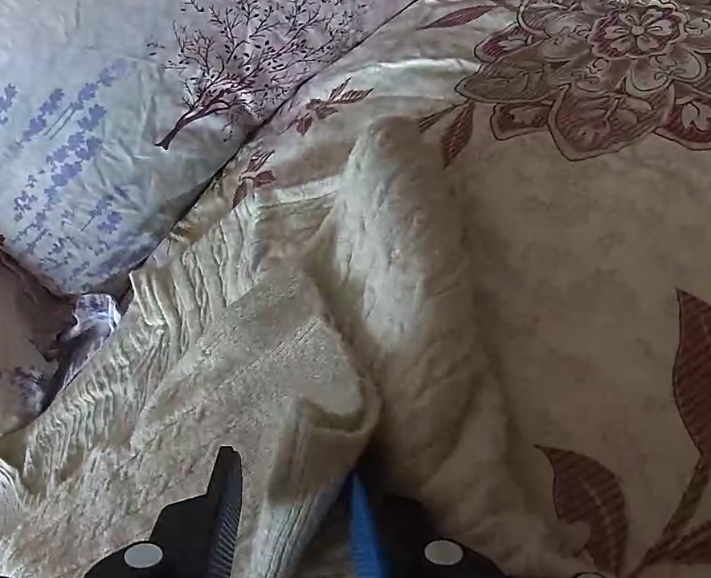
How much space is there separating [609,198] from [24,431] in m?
0.371

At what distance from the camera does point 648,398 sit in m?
0.093

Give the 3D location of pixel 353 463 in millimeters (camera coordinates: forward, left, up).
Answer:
(107, 0, -39)

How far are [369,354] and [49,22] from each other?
211 mm

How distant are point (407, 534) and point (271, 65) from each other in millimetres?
234

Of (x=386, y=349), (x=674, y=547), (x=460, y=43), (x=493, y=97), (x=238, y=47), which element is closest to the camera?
(x=674, y=547)

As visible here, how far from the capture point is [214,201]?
27.2 cm

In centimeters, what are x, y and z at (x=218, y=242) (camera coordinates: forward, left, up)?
(22.9, 6.4, 2.3)

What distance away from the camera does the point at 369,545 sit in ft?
0.264

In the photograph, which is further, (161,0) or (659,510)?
(161,0)

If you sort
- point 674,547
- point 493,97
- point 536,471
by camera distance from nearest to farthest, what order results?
point 674,547 → point 536,471 → point 493,97

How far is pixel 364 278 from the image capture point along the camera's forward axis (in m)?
0.140

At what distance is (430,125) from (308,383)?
0.113m

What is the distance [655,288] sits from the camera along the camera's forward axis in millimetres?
104

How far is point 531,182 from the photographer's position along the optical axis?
0.471 ft

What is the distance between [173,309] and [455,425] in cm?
17.0

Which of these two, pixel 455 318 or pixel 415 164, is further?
pixel 415 164

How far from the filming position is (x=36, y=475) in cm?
26.2

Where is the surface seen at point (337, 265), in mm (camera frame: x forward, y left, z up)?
(153, 6, 7)

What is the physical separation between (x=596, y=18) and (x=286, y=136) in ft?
0.538

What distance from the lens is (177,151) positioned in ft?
0.831

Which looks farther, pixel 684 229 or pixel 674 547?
pixel 684 229

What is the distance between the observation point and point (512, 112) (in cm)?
16.3
